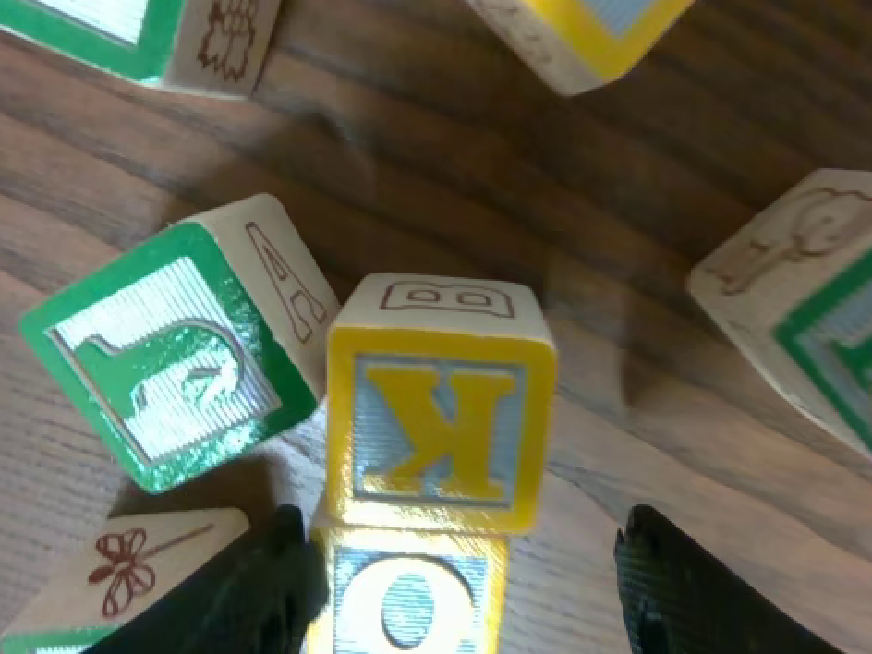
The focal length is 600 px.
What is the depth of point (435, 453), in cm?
8.2
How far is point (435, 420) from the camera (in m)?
0.081
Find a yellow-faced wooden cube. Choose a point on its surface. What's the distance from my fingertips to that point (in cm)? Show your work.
Where the fingertips would meet: pixel (452, 540), depth ~ 9.5 cm
Yellow-faced wooden cube: pixel (440, 344), depth ~ 7.8 cm
Ahead = object depth - fingertip depth = 7.8 - 9.5 = -1.7 cm
Right of the fingertips ~ -0.1 cm
Down from the fingertips ~ -3.2 cm
Distance = sqrt(ahead**2 + right**2 + down**2) = sqrt((-1.7)**2 + (-0.1)**2 + (-3.2)**2) = 3.6 cm
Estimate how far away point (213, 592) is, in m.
0.066
